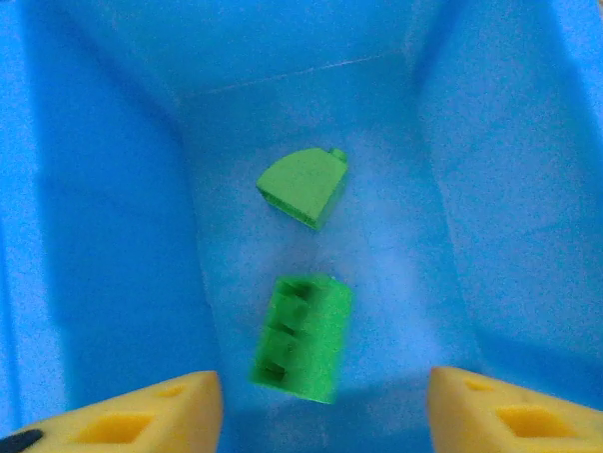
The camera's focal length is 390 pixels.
Question: I need the approach-axis distance from the fingertips to the blue bin located at (x=480, y=234). A rough figure will do.
Answer: 8 cm

Question: For alignment with the blue bin located at (x=480, y=234), how should the TCP move sideways and vertically in the tool frame? A rough figure will do.
Answer: 7 cm to the right; 1 cm up

